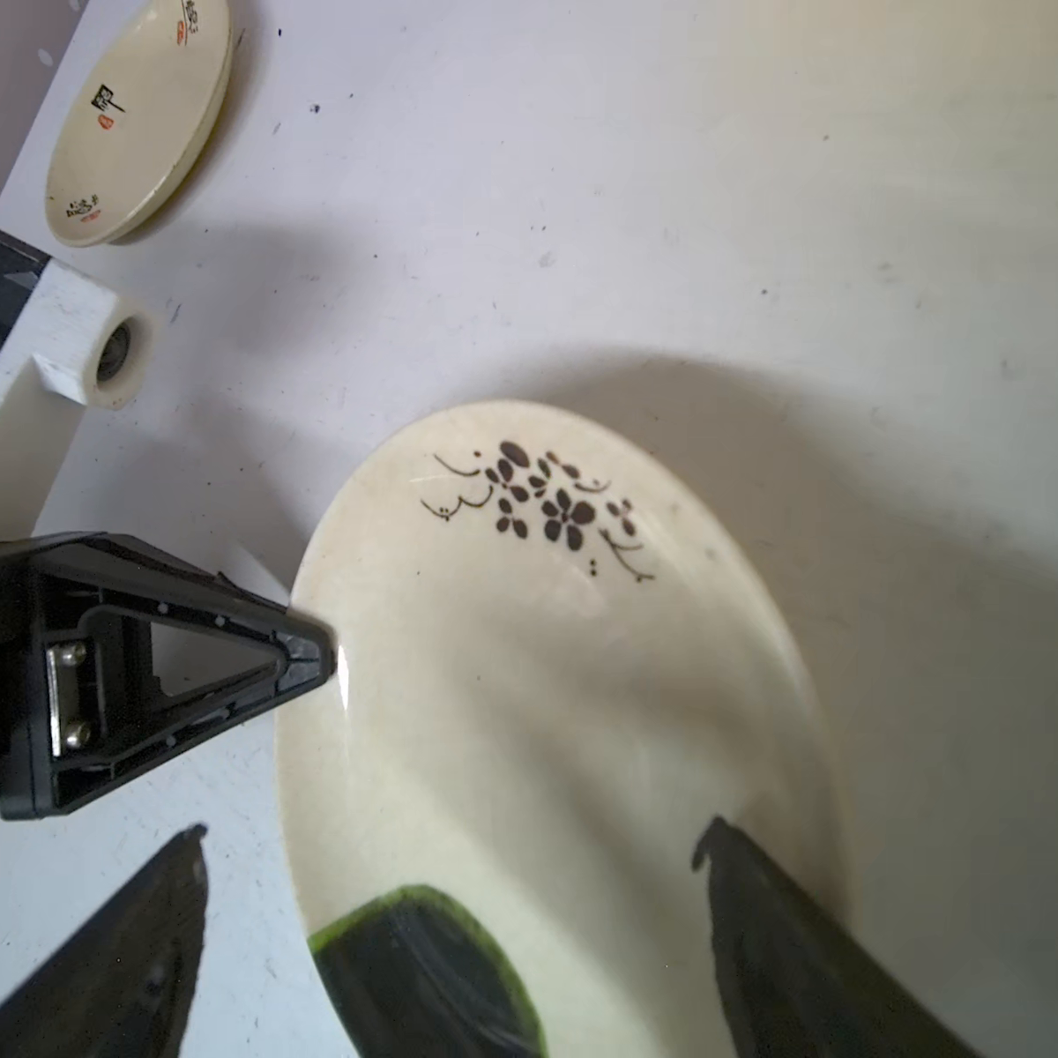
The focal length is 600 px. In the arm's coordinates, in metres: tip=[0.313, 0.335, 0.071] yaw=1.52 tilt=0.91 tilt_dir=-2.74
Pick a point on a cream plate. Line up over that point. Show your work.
Cream plate: at (565, 703)
Where the gripper would land: (561, 827)
Gap right in the image ~ 0.004 m
Gap up in the image ~ 0.025 m
Image right, in the arm's axes = (cos(yaw), sin(yaw)) = (cos(1.52), sin(1.52)) = (0.051, 0.999)
Image up, in the arm's axes = (-sin(yaw), cos(yaw)) = (-0.999, 0.051)
Move = gap right * image right + gap up * image up = 0.004 * (0.051, 0.999) + 0.025 * (-0.999, 0.051) = (-0.025, 0.005) m
Goal = tip + move = (0.313, 0.335) + (-0.025, 0.005) = (0.288, 0.340) m
Distance to move = sqrt((-0.025)**2 + 0.005**2) = 0.025 m
Lined up to begin with (within 0.02 m)? 0.025 >= 0.02, so no
